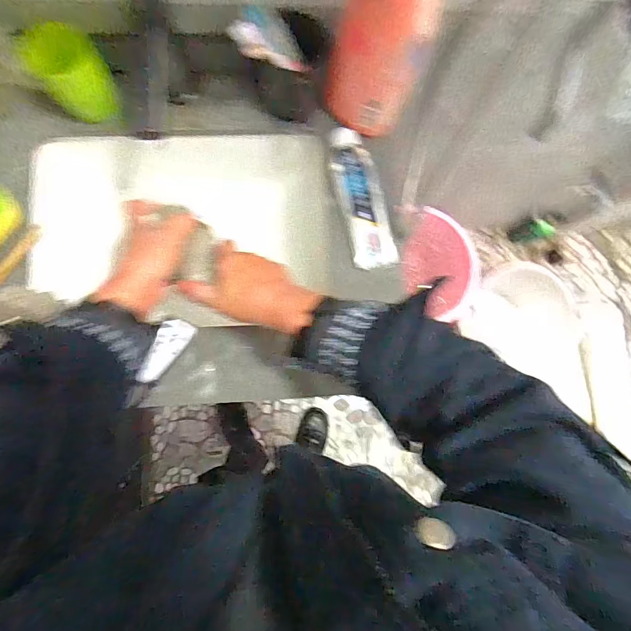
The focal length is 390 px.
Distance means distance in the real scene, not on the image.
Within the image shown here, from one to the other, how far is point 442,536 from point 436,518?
12 mm

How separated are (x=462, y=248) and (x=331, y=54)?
2.339ft

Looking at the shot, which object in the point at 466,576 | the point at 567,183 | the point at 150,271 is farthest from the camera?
the point at 567,183

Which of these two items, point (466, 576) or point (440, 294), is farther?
point (440, 294)

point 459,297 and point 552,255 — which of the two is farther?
point 552,255

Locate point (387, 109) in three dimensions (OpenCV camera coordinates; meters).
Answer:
(0.092, -0.261, 0.492)

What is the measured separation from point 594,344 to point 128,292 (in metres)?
1.441

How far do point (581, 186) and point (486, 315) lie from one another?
46.5cm

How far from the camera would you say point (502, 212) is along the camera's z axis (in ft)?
3.932

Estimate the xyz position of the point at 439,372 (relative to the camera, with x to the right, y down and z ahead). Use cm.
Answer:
(9.5, 4.3, 29.7)

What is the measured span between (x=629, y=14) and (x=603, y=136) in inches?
21.54

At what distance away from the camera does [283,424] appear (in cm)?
122.7

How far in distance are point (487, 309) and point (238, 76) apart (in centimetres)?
105.2

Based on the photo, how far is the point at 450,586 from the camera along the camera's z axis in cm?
15.3

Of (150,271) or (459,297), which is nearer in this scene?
(150,271)

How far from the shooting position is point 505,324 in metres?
1.249

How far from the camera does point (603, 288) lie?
1296 mm

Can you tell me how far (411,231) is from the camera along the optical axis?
1.041 m

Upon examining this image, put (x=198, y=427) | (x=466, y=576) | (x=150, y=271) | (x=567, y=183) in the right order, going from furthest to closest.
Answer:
1. (x=198, y=427)
2. (x=567, y=183)
3. (x=150, y=271)
4. (x=466, y=576)

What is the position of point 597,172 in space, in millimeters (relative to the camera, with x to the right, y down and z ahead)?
(653, -331, 898)

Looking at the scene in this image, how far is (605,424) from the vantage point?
49.89 inches

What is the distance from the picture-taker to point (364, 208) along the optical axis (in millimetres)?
524

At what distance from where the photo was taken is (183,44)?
484 mm
